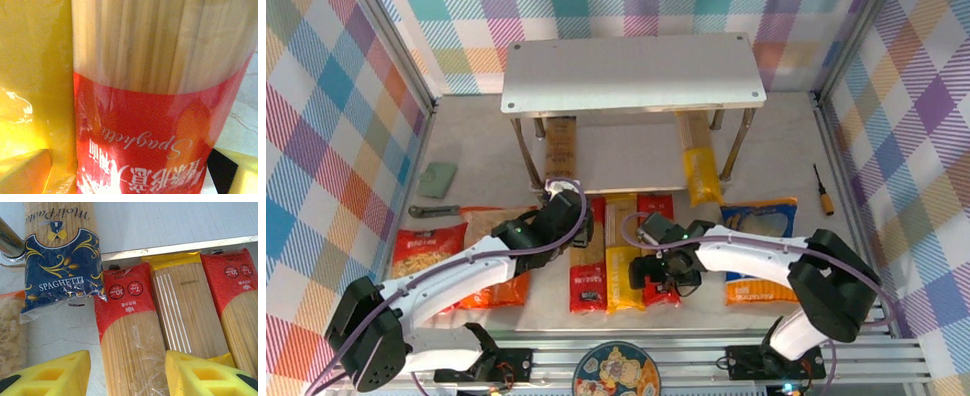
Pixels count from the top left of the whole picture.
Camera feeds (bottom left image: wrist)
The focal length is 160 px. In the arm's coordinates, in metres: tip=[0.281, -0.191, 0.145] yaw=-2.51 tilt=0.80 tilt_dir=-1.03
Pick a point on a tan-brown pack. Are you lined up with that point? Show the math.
Tan-brown pack: pixel (60, 262)
Where the gripper would land if it went straight down: (119, 357)
Error right in the image ~ -0.059 m
Error up in the image ~ 0.083 m
Image right, in the arm's axes = (cos(yaw), sin(yaw)) = (cos(-2.51), sin(-2.51)) = (-0.807, -0.590)
Image up, in the arm's axes = (-sin(yaw), cos(yaw)) = (0.590, -0.807)
Move = error right * image right + error up * image up = -0.059 * (-0.807, -0.590) + 0.083 * (0.590, -0.807) = (0.097, -0.032) m
Target = tip + move = (0.281, -0.191) + (0.097, -0.032) = (0.378, -0.223) m
Length of the move = sqrt(0.097**2 + (-0.032)**2) = 0.102 m
Lined up (within 0.02 m)? 0.102 >= 0.02, so no
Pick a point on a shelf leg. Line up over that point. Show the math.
Shelf leg: pixel (8, 244)
Where the gripper would land if it went straight down: (119, 357)
Error right in the image ~ -0.114 m
Error up in the image ~ 0.106 m
Image right, in the arm's axes = (cos(yaw), sin(yaw)) = (cos(-2.51), sin(-2.51)) = (-0.807, -0.590)
Image up, in the arm's axes = (-sin(yaw), cos(yaw)) = (0.590, -0.807)
Move = error right * image right + error up * image up = -0.114 * (-0.807, -0.590) + 0.106 * (0.590, -0.807) = (0.155, -0.018) m
Target = tip + move = (0.281, -0.191) + (0.155, -0.018) = (0.436, -0.209) m
Length of the move = sqrt(0.155**2 + (-0.018)**2) = 0.156 m
Lined up to begin with (within 0.02 m)? 0.156 >= 0.02, so no
